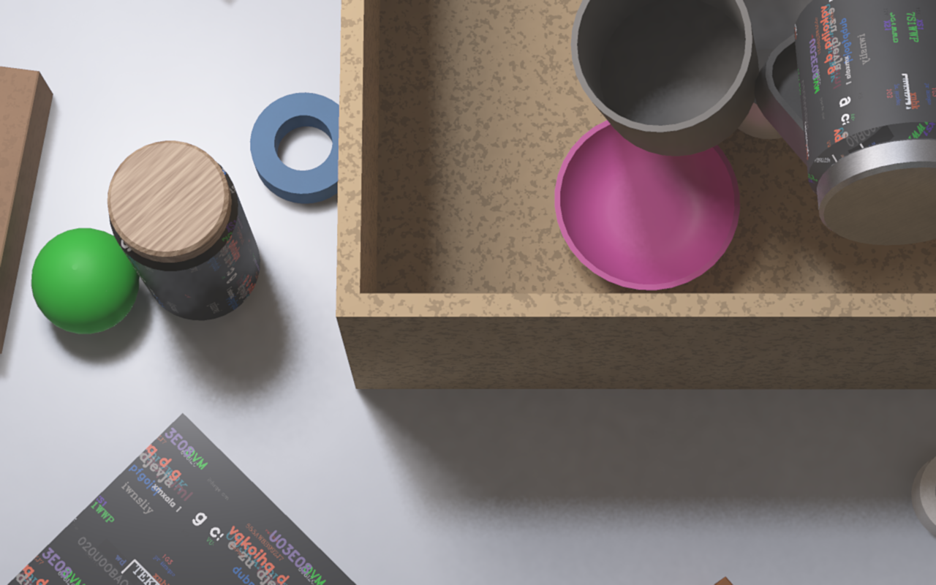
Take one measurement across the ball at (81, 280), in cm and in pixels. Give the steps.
Physical span: about 5.5 cm
Endpoints: (54, 237), (111, 327)
Span in pixels = sqrt((111 - 54)^2 + (327 - 237)^2) = 107 px
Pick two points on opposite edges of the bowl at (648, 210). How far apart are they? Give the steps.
Physical span: about 9.9 cm
Endpoints: (555, 189), (734, 230)
Span in pixels = sqrt((734 - 555)^2 + (230 - 189)^2) = 184 px
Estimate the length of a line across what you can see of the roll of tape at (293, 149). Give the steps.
Physical span: about 6.1 cm
Endpoints: (293, 202), (295, 93)
Span in pixels = sqrt((295 - 293)^2 + (202 - 93)^2) = 109 px
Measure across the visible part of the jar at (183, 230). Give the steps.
Physical span: about 6.1 cm
Endpoints: (131, 262), (238, 198)
Span in pixels = sqrt((238 - 131)^2 + (262 - 198)^2) = 125 px
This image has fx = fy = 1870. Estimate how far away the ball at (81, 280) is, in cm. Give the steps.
Distance = focal length * physical span / span in pixels = 1870 * 5.5 / 107 = 96.1 cm
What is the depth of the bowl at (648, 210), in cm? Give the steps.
Distance = focal length * physical span / span in pixels = 1870 * 9.9 / 184 = 100.6 cm
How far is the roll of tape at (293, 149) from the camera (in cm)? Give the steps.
Distance = focal length * physical span / span in pixels = 1870 * 6.1 / 109 = 104.7 cm
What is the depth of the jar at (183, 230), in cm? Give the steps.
Distance = focal length * physical span / span in pixels = 1870 * 6.1 / 125 = 91.3 cm
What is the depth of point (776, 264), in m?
1.027
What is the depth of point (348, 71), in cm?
87.6
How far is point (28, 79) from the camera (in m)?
1.014
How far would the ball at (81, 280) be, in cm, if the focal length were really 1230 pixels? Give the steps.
Distance = focal length * physical span / span in pixels = 1230 * 5.5 / 107 = 63.2 cm
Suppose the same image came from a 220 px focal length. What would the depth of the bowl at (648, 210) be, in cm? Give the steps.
Distance = focal length * physical span / span in pixels = 220 * 9.9 / 184 = 11.8 cm
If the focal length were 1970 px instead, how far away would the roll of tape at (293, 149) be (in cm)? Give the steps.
Distance = focal length * physical span / span in pixels = 1970 * 6.1 / 109 = 110.2 cm
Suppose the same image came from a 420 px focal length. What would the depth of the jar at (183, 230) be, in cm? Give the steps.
Distance = focal length * physical span / span in pixels = 420 * 6.1 / 125 = 20.5 cm
